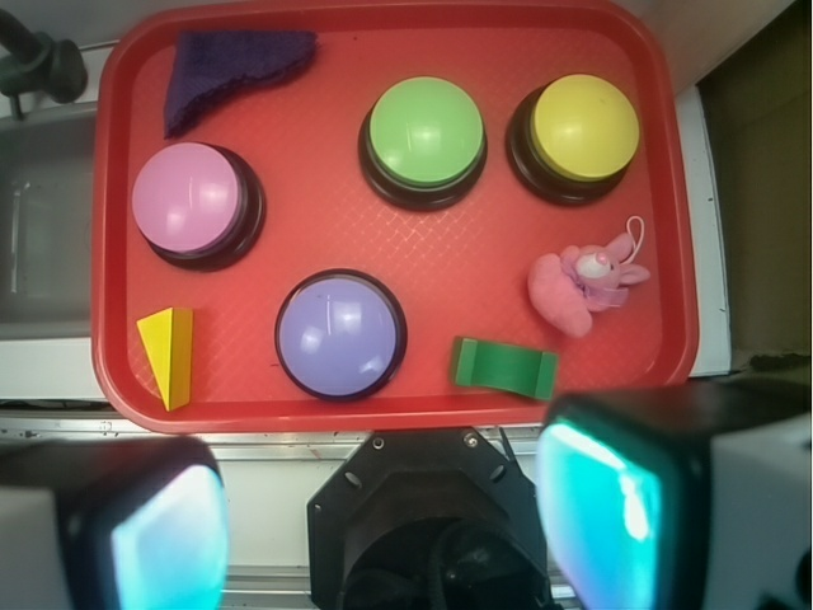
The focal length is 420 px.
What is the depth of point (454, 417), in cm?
26.6
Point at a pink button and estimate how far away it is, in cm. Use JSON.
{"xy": [198, 205], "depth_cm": 26.0}
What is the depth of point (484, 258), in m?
0.292
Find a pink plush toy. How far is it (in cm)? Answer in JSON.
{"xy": [576, 290], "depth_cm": 26.4}
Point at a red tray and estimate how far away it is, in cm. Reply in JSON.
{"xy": [380, 411], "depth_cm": 27.0}
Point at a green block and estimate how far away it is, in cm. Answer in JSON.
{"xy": [504, 366], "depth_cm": 26.9}
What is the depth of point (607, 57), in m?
0.305
